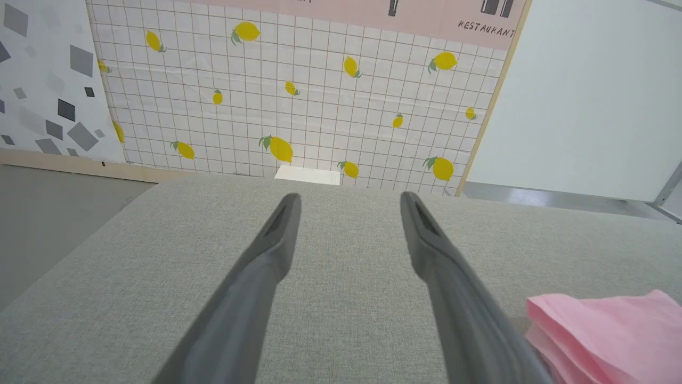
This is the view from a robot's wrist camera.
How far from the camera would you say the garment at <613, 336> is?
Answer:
18.3 centimetres
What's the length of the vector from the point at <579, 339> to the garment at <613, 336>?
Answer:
3.5 centimetres
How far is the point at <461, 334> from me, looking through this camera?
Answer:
6.2 centimetres
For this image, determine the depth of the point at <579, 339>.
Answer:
17.8 centimetres
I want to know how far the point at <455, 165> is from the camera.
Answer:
94.1 centimetres
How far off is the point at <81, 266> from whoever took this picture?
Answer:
25.2 centimetres
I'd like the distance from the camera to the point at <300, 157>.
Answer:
93.8 centimetres
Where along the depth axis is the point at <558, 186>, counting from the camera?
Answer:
118.0 centimetres
